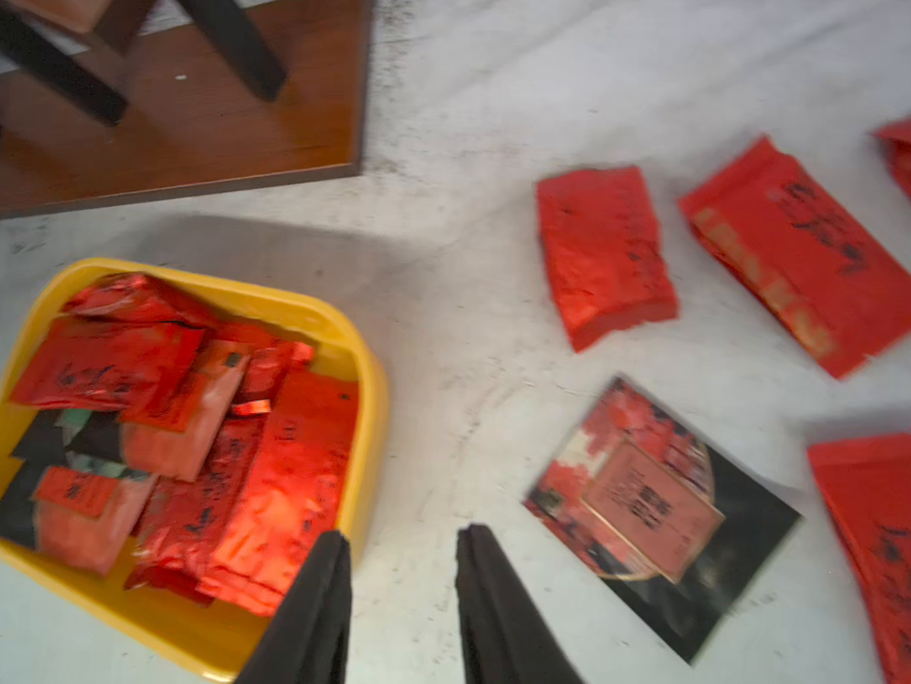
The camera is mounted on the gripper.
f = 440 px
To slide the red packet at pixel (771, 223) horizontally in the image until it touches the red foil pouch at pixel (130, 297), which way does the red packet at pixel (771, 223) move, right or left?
left
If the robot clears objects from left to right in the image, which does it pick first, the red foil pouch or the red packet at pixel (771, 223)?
the red foil pouch
